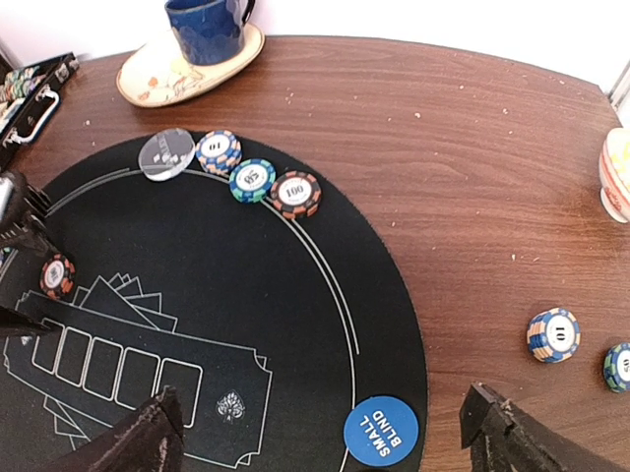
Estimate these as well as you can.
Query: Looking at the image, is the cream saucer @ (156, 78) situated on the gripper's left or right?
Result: Left.
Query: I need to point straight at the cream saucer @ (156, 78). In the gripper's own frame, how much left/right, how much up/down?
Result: 21.6 cm to the left, 12.5 cm up.
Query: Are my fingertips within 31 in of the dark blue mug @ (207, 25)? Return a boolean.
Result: True
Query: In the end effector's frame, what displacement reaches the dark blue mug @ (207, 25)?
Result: 12.8 cm to the left, 17.7 cm up, 31.2 cm forward.
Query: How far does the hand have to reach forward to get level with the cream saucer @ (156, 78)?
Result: 35.5 cm.
